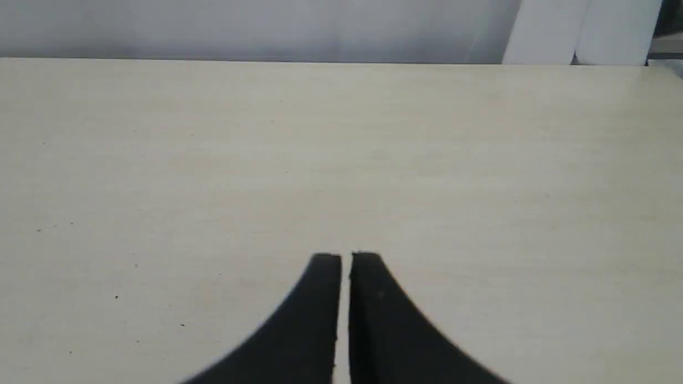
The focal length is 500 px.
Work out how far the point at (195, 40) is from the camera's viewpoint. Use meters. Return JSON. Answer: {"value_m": 0.677}
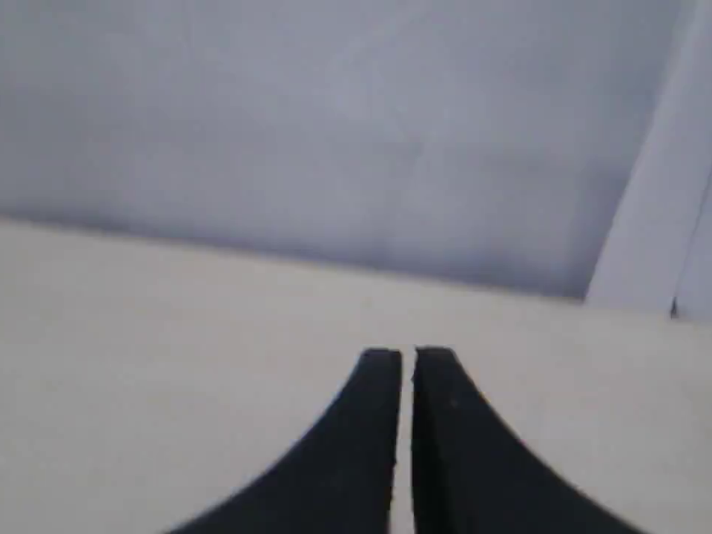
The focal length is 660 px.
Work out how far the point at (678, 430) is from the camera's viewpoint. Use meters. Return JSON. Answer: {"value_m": 0.546}
